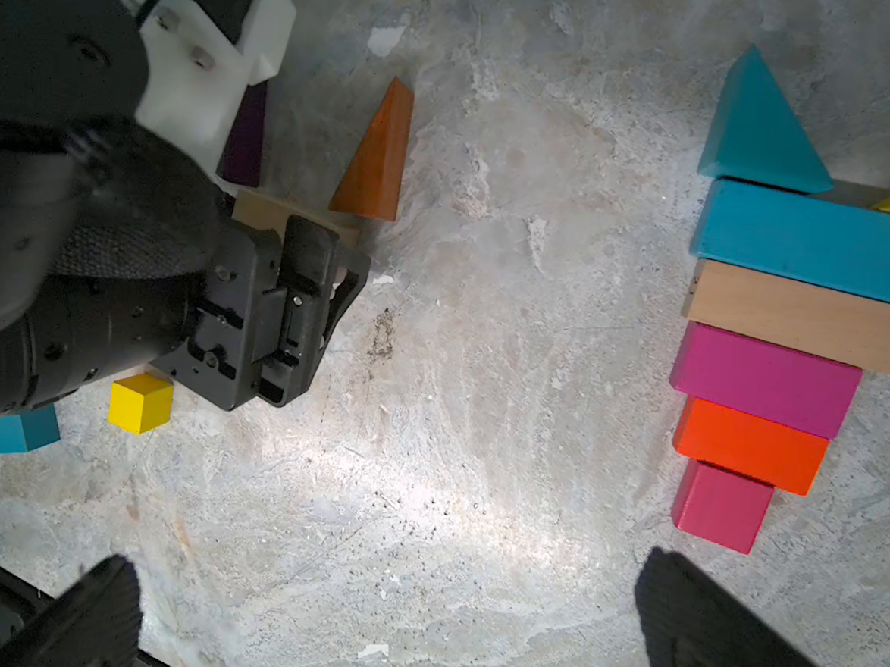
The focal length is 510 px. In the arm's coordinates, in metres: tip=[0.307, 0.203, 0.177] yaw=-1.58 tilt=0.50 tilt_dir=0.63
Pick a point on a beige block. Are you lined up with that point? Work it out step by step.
Beige block: at (861, 331)
Spot straight below the gripper: (489, 417)
Error right in the picture ≈ 0.144 m
Error up in the picture ≈ 0.045 m
Picture right, in the arm's axes = (cos(yaw), sin(yaw)) = (cos(-1.58), sin(-1.58)) = (-0.009, -1.000)
Picture up, in the arm's axes = (-sin(yaw), cos(yaw)) = (1.000, -0.009)
Move = error right × picture right + error up × picture up = 0.144 × (-0.009, -1.000) + 0.045 × (1.000, -0.009) = (0.044, -0.144) m
Goal = tip + move = (0.307, 0.203) + (0.044, -0.144) = (0.351, 0.059) m
Length of the move = √(0.044² + (-0.144)²) = 0.151 m
Lined up (within 0.02 m)? 0.151 ≥ 0.02, so no
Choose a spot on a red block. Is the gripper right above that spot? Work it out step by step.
Red block: at (719, 508)
Spot straight below the gripper: (489, 417)
Error right in the picture ≈ 0.099 m
Error up in the picture ≈ -0.027 m
Picture right, in the arm's axes = (cos(yaw), sin(yaw)) = (cos(-1.58), sin(-1.58)) = (-0.009, -1.000)
Picture up, in the arm's axes = (-sin(yaw), cos(yaw)) = (1.000, -0.009)
Move = error right × picture right + error up × picture up = 0.099 × (-0.009, -1.000) + (-0.027) × (1.000, -0.009) = (-0.028, -0.099) m
Goal = tip + move = (0.307, 0.203) + (-0.028, -0.099) = (0.279, 0.104) m
Length of the move = √((-0.028)² + (-0.099)²) = 0.103 m
Lined up (within 0.02 m)? 0.103 ≥ 0.02, so no
